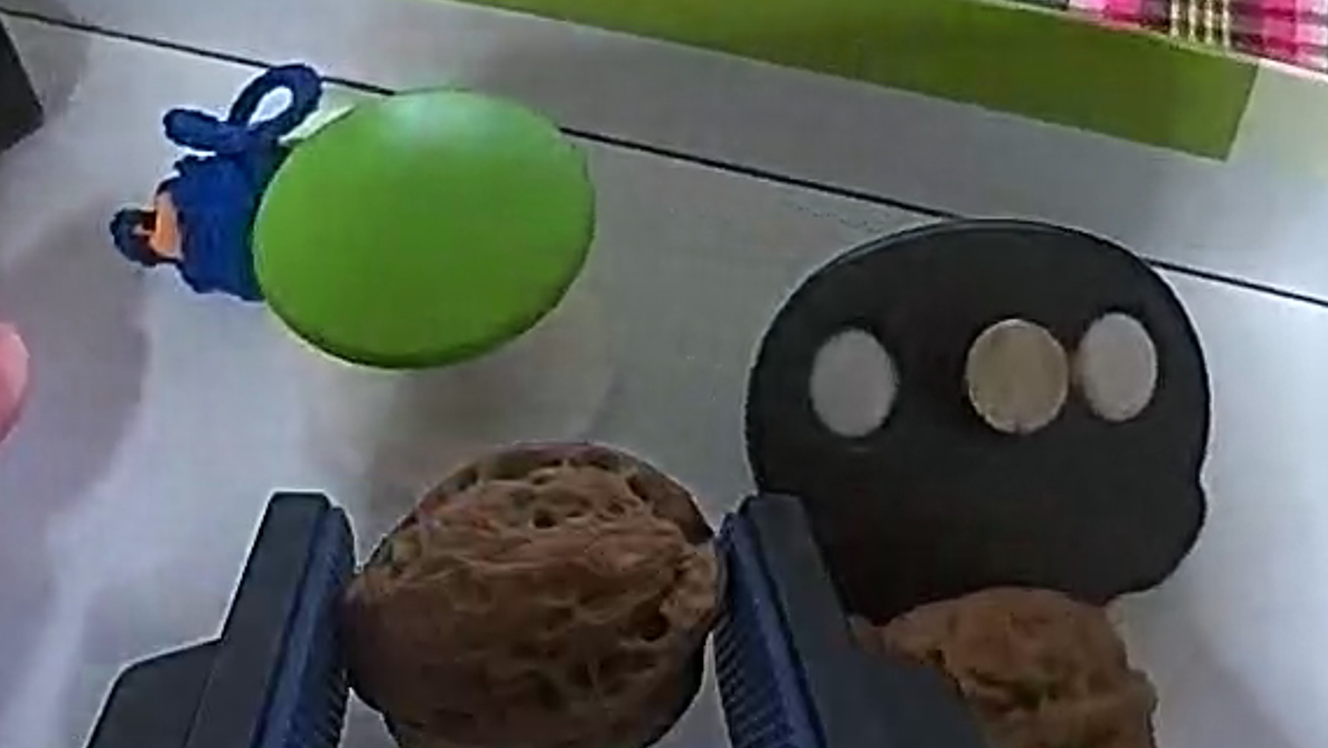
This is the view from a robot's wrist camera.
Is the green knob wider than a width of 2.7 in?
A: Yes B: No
B
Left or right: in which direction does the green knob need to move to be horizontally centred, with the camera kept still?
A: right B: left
A
